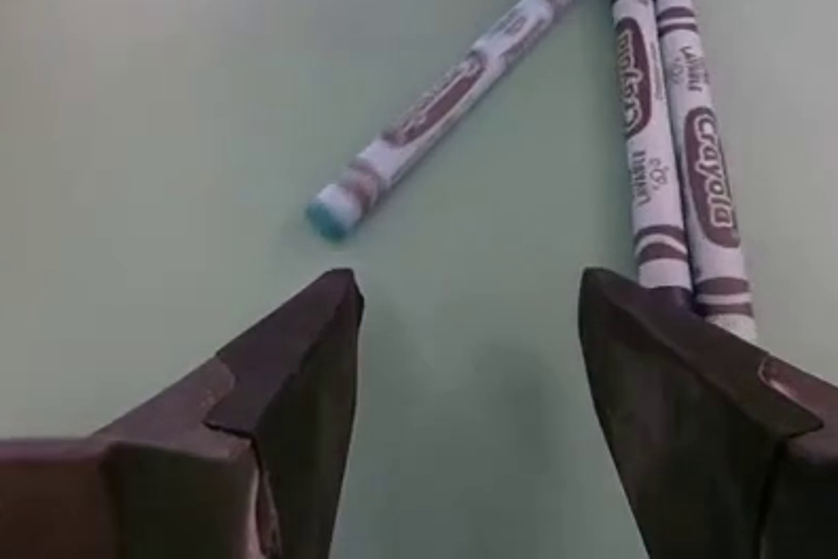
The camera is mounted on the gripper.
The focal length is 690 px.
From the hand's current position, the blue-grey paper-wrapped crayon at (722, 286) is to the right.
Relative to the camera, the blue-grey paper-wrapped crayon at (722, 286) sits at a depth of 111 millimetres.
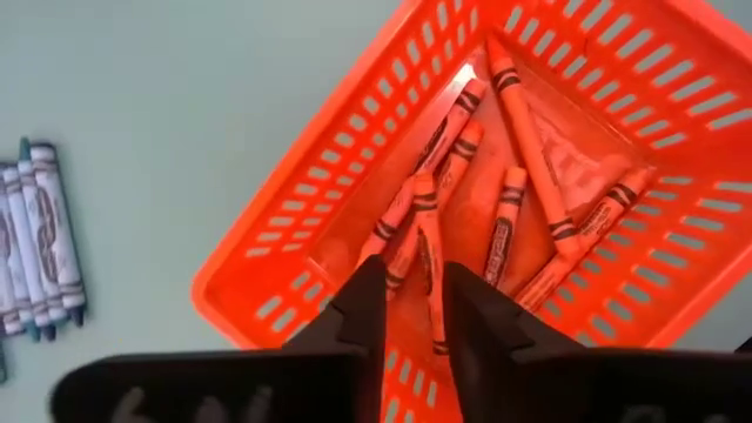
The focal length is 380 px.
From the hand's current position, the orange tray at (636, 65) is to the right.
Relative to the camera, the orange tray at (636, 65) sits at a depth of 117 millimetres.
